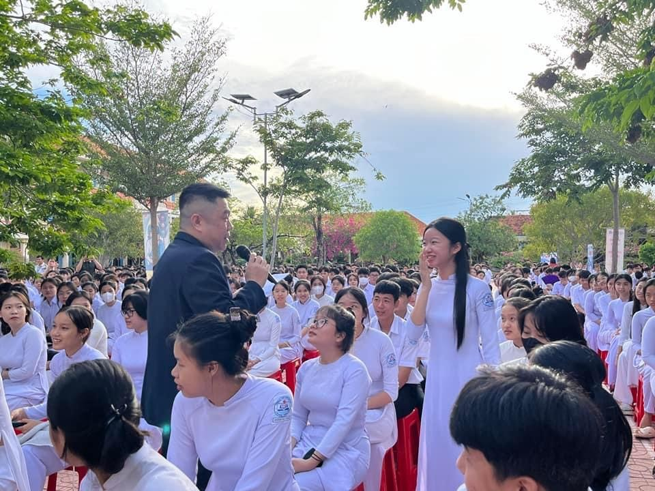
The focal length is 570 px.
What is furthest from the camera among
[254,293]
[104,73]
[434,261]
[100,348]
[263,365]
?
[104,73]

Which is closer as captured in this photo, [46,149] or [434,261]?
[434,261]

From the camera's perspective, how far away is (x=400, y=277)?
7551mm

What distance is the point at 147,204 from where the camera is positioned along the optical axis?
1628cm

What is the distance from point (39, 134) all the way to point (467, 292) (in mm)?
4994

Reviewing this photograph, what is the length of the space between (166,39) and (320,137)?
35.2ft

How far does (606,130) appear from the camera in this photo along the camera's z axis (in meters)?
14.3

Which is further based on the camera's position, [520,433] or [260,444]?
[260,444]

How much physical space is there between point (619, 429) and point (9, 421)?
2.82 m

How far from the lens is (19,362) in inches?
187

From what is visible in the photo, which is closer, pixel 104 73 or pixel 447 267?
pixel 447 267

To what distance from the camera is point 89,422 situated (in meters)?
1.81

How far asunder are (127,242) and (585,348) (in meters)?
29.0

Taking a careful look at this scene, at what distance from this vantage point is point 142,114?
44.3 feet

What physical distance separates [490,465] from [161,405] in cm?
195

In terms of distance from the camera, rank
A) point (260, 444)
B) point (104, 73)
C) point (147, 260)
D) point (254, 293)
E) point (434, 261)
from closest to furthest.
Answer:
1. point (260, 444)
2. point (254, 293)
3. point (434, 261)
4. point (104, 73)
5. point (147, 260)

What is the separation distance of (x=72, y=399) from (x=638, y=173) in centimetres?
1905

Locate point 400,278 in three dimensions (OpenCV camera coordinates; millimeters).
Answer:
(884, 399, 6910)

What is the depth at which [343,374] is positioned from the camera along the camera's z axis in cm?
344

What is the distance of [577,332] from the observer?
2.73m

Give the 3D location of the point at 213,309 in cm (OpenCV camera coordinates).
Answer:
(-51, 29, 259)

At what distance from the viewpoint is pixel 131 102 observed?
15.0 metres

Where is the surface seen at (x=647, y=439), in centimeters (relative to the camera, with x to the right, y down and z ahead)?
(319, 194, 572)
